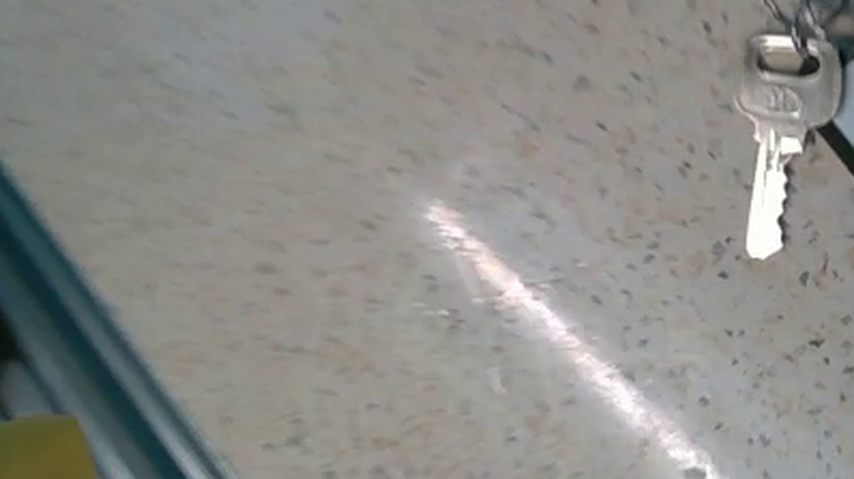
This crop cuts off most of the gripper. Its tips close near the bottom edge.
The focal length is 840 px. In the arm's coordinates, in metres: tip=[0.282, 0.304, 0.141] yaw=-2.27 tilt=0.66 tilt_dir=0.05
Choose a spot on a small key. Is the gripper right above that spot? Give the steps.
Small key: at (792, 89)
Where the gripper would land: (745, 288)
Offset right in the image ≈ 0.012 m
Offset up in the image ≈ 0.048 m
Image right, in the arm's axes = (cos(yaw), sin(yaw)) = (cos(-2.27), sin(-2.27)) = (-0.644, -0.765)
Image up, in the arm's axes = (-sin(yaw), cos(yaw)) = (0.765, -0.644)
Move = offset right * image right + offset up * image up = 0.012 * (-0.644, -0.765) + 0.048 * (0.765, -0.644) = (0.029, -0.040) m
New position = tip + move = (0.282, 0.304) + (0.029, -0.040) = (0.311, 0.264) m
Distance to move = sqrt(0.029^2 + (-0.040)^2) = 0.049 m
Lined up (within 0.02 m)? 0.049 >= 0.02, so no
